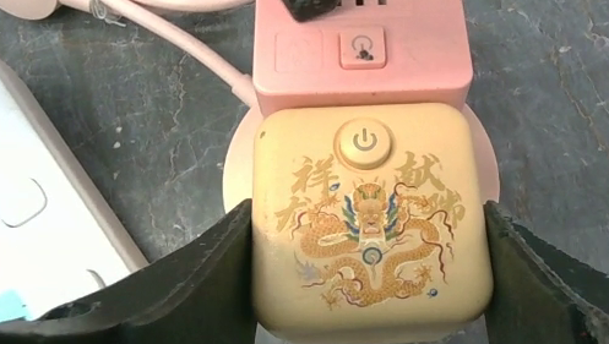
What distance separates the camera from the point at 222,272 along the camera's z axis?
0.103 metres

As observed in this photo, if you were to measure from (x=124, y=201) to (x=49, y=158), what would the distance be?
34mm

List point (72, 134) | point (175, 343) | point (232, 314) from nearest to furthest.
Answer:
point (175, 343)
point (232, 314)
point (72, 134)

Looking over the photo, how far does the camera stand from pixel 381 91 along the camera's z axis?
0.136 m

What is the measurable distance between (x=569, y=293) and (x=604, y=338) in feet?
0.069

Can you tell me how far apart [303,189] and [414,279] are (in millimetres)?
34

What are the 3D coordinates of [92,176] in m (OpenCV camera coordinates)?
(-0.086, 0.002, 0.231)

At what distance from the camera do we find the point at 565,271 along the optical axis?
3.45 inches

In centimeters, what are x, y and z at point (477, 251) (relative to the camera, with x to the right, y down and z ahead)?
(4.0, 1.9, 12.0)

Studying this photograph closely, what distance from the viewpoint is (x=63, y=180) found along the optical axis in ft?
0.650

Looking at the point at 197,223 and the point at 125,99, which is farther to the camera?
the point at 125,99

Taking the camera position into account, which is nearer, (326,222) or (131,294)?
(131,294)

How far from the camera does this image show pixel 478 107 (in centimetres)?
23.0

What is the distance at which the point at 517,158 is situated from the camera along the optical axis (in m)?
0.220

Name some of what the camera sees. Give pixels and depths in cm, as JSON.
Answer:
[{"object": "pink socket", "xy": [358, 38], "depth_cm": 14.1}, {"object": "beige dragon-printed plug", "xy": [369, 223], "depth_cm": 12.4}]

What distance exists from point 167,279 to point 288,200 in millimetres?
41

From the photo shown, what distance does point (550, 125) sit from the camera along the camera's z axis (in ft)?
0.735

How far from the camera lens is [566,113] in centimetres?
22.6
